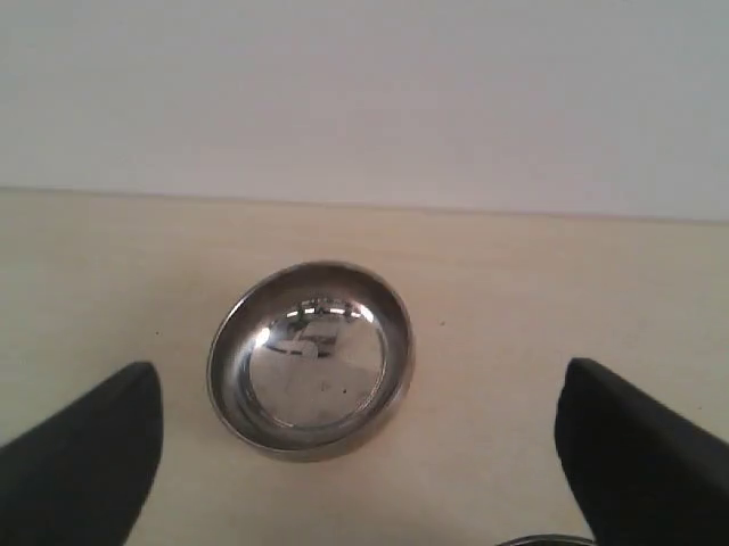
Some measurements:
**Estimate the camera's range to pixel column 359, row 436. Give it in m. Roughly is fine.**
0.36 m.

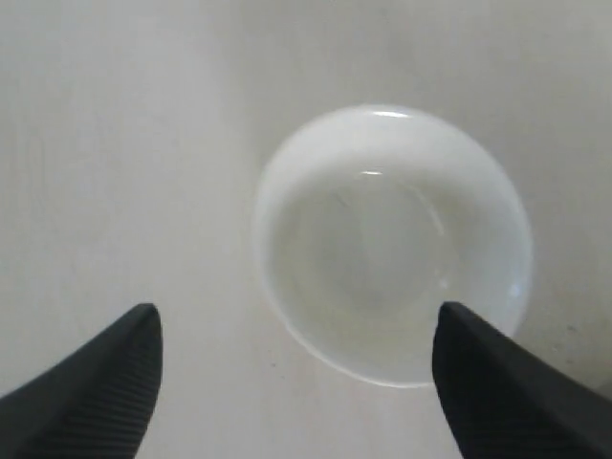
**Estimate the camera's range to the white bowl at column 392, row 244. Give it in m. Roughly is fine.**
0.27 m.

